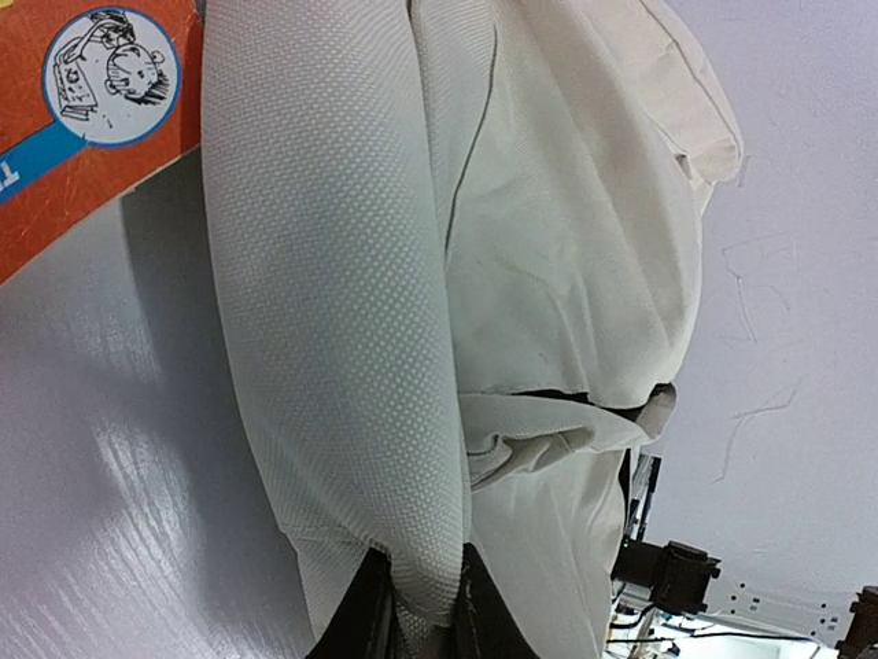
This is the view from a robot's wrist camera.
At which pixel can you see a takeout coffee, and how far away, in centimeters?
I don't see the takeout coffee anywhere in the frame.

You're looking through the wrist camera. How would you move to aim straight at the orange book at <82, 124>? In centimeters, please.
left: 5.1 cm, up: 9.1 cm

